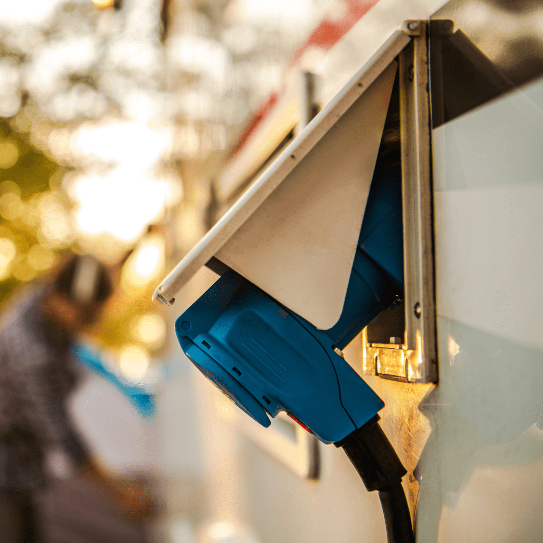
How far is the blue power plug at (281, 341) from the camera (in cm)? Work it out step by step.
Edge pixels: (375, 175), (374, 416)
Physical span: about 9.3 cm
Apparent span = sqrt((375 - 374)^2 + (416 - 175)^2) = 241 px
Focal length: about 900 px
Distance from the camera = focal length * physical span / apparent span = 900 * 9.3 / 241 = 34.7 cm
